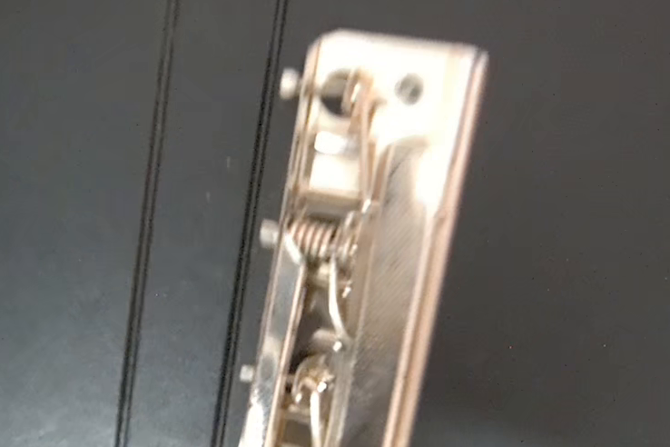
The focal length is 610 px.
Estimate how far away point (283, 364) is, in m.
0.109
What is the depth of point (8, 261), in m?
0.124
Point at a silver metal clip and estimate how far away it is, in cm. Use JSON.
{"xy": [357, 239], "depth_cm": 10.6}
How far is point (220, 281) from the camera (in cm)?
11.7
